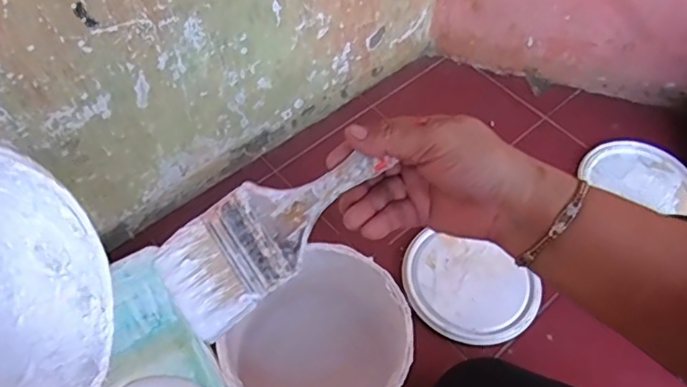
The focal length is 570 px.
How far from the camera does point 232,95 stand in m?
0.742

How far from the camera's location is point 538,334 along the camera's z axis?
710 millimetres

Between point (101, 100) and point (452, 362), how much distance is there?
1.692 ft

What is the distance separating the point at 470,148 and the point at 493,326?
0.429 meters

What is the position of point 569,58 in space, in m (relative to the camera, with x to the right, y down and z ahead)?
(0.364, -0.216, 0.922)

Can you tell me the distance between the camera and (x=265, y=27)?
702 millimetres

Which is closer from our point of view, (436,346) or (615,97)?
(436,346)

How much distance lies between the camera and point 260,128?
0.826 metres

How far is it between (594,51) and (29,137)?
804mm

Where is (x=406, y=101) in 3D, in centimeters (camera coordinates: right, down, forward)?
(10.1, -14.7, 91.8)

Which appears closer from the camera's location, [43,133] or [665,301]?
[665,301]

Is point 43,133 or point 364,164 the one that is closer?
point 364,164

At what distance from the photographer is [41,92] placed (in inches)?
21.90

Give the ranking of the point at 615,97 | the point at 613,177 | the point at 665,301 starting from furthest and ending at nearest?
1. the point at 615,97
2. the point at 613,177
3. the point at 665,301

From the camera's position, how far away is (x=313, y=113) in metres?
0.884

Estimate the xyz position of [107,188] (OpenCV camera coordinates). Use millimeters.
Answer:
(-289, -6, 702)

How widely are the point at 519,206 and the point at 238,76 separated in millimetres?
472

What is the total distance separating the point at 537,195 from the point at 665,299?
0.091 metres

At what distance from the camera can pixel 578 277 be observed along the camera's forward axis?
0.352 meters

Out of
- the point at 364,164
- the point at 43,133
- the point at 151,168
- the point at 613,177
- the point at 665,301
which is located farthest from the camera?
the point at 613,177

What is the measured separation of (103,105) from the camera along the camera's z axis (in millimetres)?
618

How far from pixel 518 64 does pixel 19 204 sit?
815mm

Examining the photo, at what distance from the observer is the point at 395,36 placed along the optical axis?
0.909m
